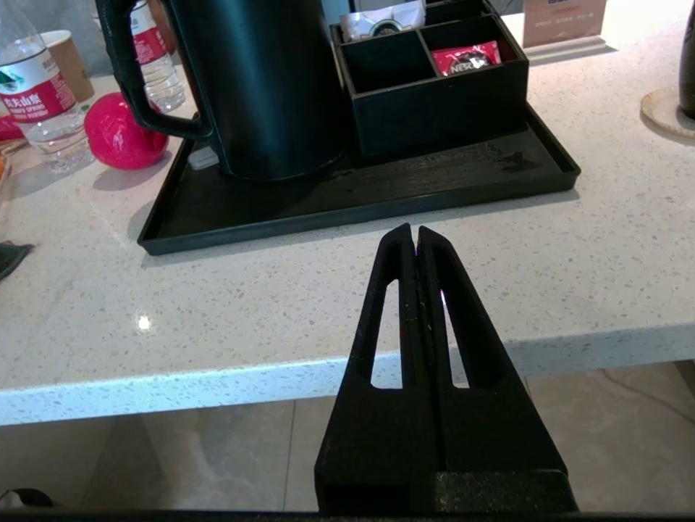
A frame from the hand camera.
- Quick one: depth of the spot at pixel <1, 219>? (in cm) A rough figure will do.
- roughly 50 cm
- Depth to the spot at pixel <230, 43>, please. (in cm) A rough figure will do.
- roughly 37 cm
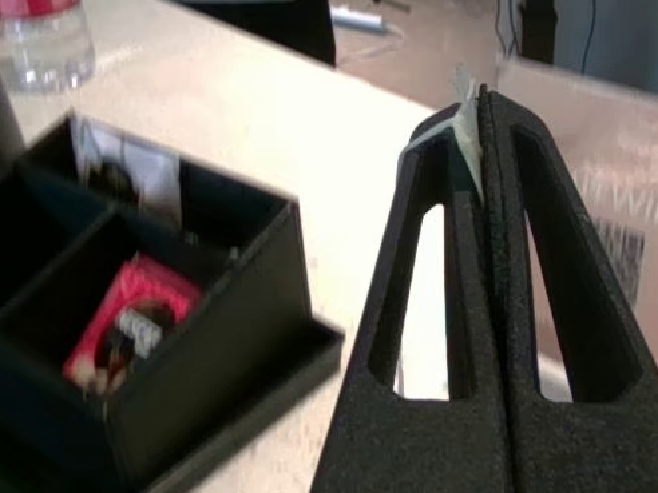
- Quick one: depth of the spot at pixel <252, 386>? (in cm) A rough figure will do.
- roughly 41 cm
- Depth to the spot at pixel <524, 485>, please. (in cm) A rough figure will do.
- roughly 7 cm
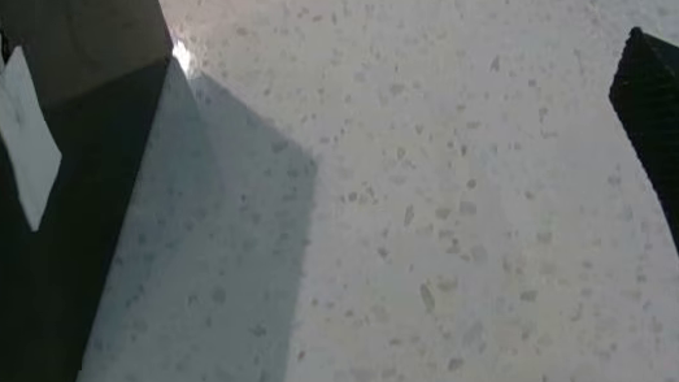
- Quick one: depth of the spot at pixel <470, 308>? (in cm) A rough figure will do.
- roughly 22 cm
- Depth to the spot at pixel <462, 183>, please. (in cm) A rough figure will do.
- roughly 24 cm
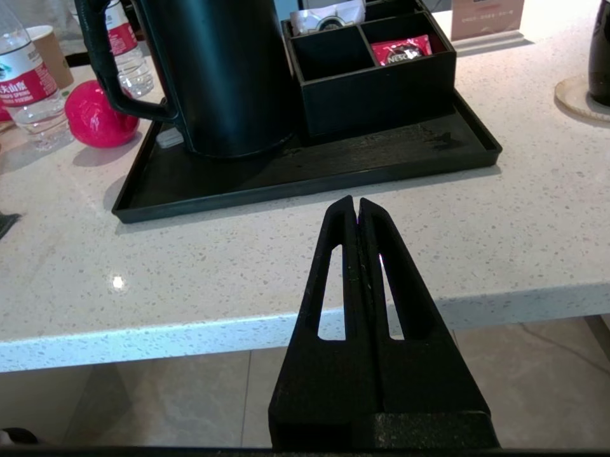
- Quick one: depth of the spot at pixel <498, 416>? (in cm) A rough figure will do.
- roughly 94 cm
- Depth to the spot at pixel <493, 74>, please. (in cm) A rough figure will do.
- roughly 51 cm
